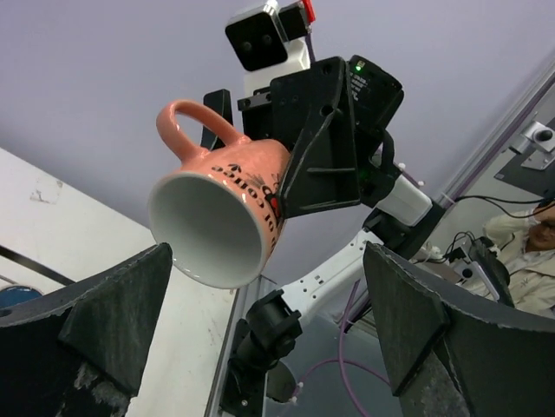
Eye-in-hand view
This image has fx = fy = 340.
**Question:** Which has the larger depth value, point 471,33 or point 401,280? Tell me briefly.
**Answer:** Point 471,33, it's more distant.

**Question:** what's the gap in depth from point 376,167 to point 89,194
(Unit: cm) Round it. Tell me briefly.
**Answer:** 47 centimeters.

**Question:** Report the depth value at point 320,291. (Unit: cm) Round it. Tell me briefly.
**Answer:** Maybe 54 centimeters.

